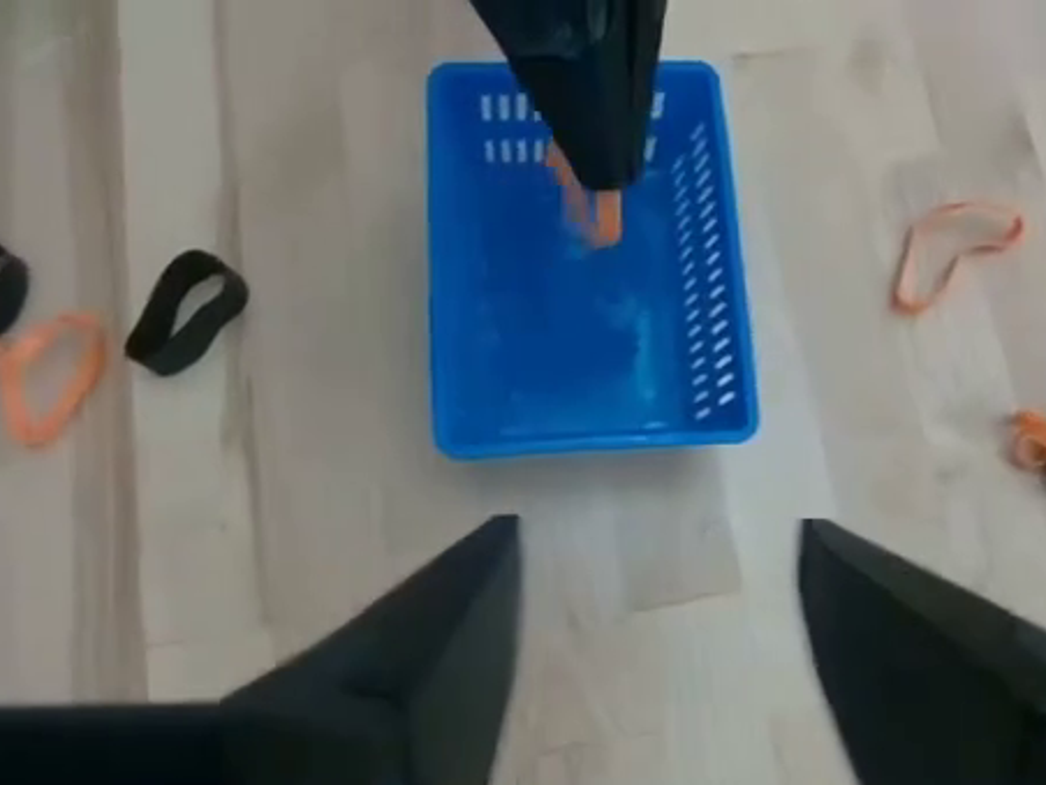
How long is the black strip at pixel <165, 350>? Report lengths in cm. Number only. 5.1
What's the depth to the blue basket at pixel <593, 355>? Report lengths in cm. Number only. 32.2
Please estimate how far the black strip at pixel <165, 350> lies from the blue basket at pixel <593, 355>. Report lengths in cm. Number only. 17.2
